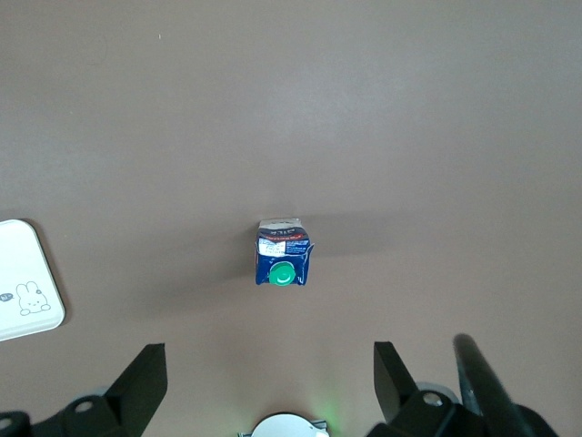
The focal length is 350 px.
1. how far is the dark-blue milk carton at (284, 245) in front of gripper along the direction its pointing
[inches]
11.5 inches forward.
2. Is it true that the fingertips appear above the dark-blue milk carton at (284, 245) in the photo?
No.
